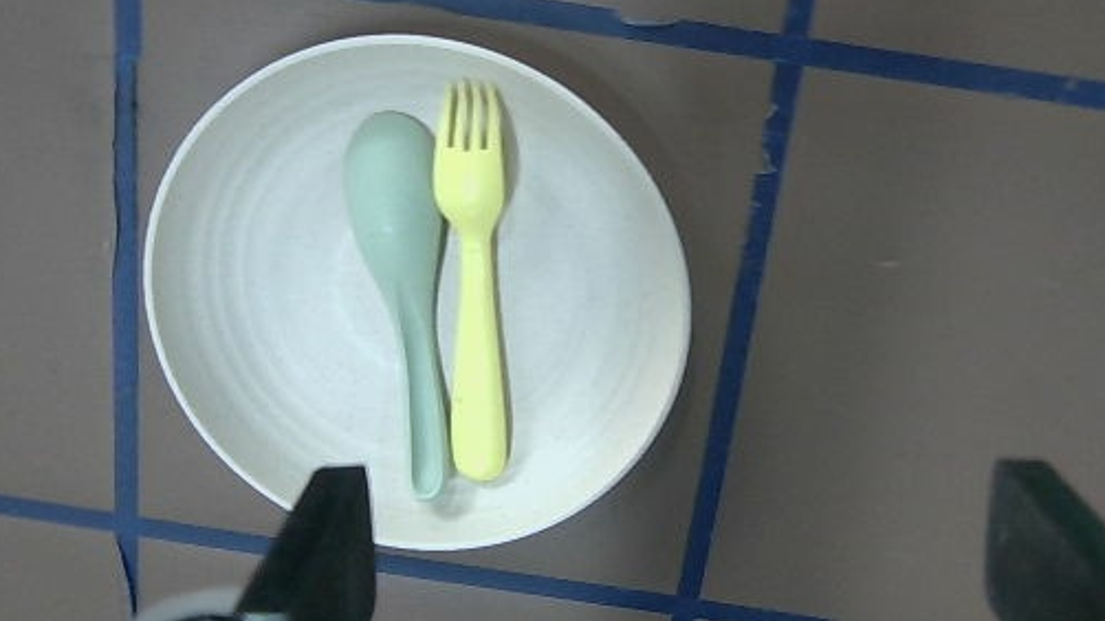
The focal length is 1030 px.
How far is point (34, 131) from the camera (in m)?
0.384
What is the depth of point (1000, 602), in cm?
14.1
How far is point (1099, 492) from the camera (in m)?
0.413
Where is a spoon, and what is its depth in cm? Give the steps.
Pixel: (388, 177)
Opposite edges: (381, 112), (431, 497)
Span in the image = sqrt((431 - 381)^2 + (497 - 112)^2) = 388 px
Real span ≈ 14.8 cm
Distance from the camera = focal length * real span / span in the image = 1030 * 14.8 / 388 = 39.3 cm
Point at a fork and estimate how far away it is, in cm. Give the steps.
Pixel: (469, 188)
Opposite edges: (467, 82), (473, 478)
Span in the image = sqrt((473 - 467)^2 + (478 - 82)^2) = 396 px
Real span ≈ 15.3 cm
Distance from the camera = focal length * real span / span in the image = 1030 * 15.3 / 396 = 39.8 cm
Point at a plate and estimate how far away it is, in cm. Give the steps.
Pixel: (265, 309)
Opposite edges: (158, 188), (677, 391)
Span in the image = sqrt((677 - 158)^2 + (391 - 188)^2) = 557 px
Real span ≈ 20.0 cm
Distance from the camera = focal length * real span / span in the image = 1030 * 20.0 / 557 = 37.0 cm
